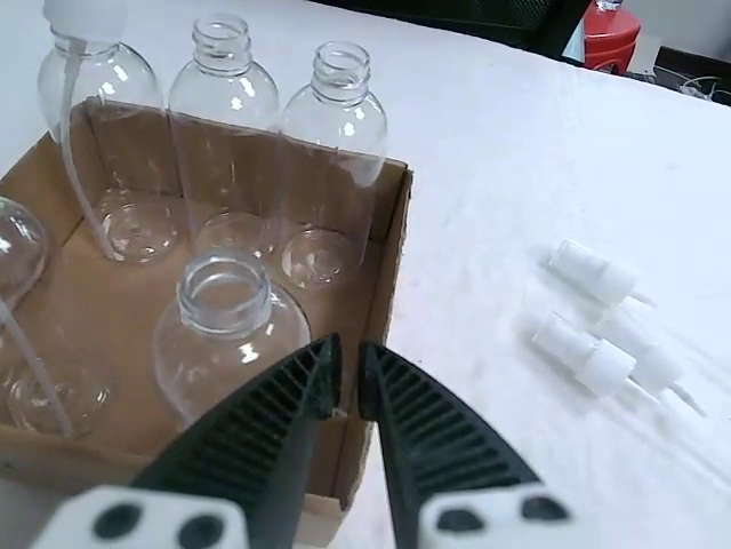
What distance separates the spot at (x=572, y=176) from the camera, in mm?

Around 351 mm.

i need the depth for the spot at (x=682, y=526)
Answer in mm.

218 mm.

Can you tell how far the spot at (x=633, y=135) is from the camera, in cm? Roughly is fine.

It's 39 cm away.

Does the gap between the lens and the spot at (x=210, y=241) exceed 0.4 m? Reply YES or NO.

NO

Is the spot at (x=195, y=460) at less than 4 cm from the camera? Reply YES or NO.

NO

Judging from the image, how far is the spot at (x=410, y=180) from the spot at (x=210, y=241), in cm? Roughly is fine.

It comes to 11 cm.

